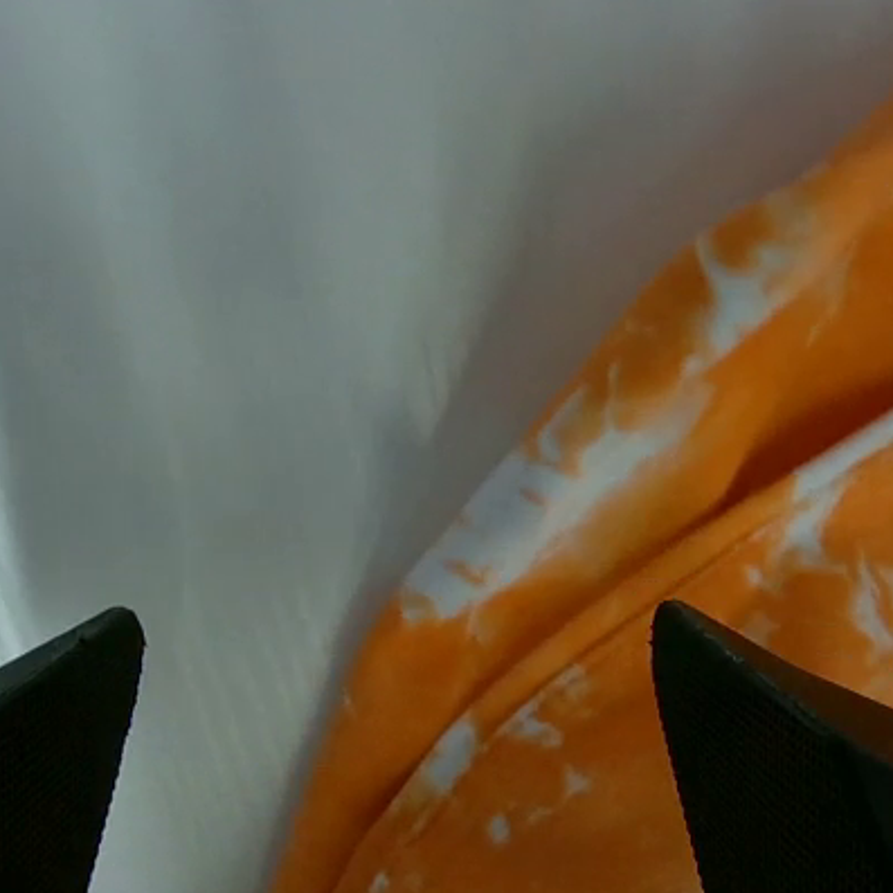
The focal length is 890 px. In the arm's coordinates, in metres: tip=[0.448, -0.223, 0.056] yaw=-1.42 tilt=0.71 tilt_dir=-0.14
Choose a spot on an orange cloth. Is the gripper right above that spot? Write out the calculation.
Orange cloth: pixel (831, 442)
Spot straight below the gripper: (340, 559)
Offset right in the image ≈ 0.109 m
Offset up in the image ≈ 0.025 m
Image right, in the arm's axes = (cos(yaw), sin(yaw)) = (cos(-1.42), sin(-1.42)) = (0.150, -0.989)
Image up, in the arm's axes = (-sin(yaw), cos(yaw)) = (0.989, 0.150)
Move = offset right · image right + offset up · image up = 0.109 · (0.150, -0.989) + 0.025 · (0.989, 0.150) = (0.041, -0.104) m
Target = tip + move = (0.448, -0.223) + (0.041, -0.104) = (0.489, -0.327) m
Length of the move = √(0.041² + (-0.104)²) = 0.112 m
Lined up (within 0.02 m)? 0.112 ≥ 0.02, so no
